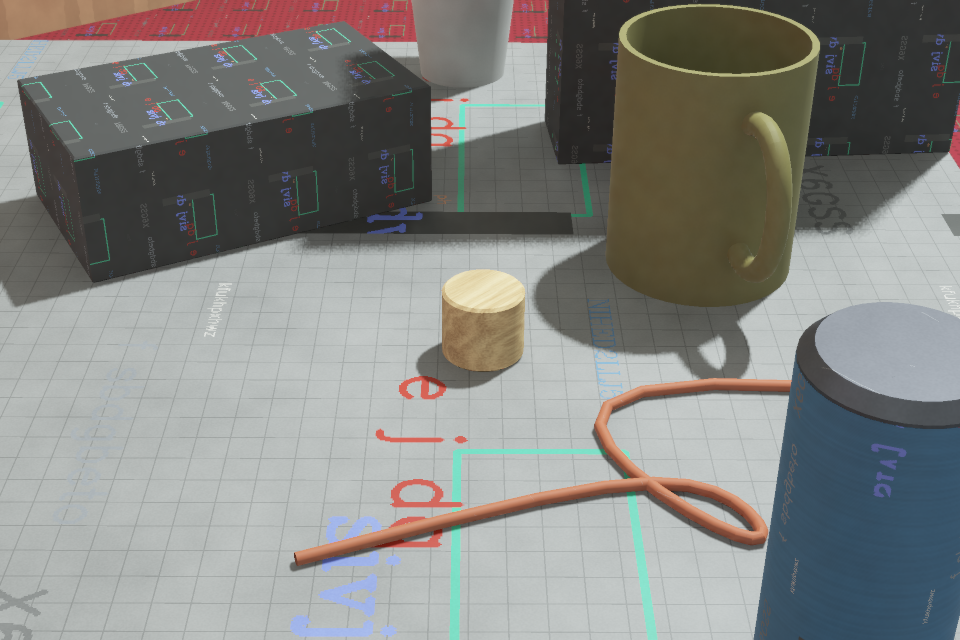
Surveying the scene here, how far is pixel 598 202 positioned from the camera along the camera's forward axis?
0.715 metres

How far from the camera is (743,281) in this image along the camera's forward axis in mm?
627

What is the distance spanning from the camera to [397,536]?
49.6 centimetres

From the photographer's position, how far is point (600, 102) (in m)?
0.734

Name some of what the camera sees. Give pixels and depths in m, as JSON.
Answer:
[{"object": "cylinder", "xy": [483, 320], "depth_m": 0.572}, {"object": "mug", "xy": [708, 152], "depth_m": 0.593}]

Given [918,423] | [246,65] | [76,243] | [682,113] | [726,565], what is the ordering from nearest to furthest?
[918,423], [726,565], [682,113], [76,243], [246,65]

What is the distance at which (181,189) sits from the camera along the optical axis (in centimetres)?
64.3

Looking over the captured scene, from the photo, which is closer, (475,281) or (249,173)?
(475,281)

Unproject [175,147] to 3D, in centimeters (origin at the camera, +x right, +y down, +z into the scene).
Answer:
(-13.3, -7.5, 63.2)

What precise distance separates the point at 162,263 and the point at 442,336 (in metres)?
0.147

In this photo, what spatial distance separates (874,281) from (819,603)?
11.99 inches

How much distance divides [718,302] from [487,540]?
186 millimetres

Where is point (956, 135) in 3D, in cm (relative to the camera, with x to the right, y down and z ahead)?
(97.6, -37.8, 296.1)

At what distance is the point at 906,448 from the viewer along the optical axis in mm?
341

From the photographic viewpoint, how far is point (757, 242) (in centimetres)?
61.9

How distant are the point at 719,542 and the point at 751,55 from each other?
249 millimetres

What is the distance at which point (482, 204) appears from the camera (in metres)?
0.712

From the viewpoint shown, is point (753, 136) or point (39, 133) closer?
point (753, 136)
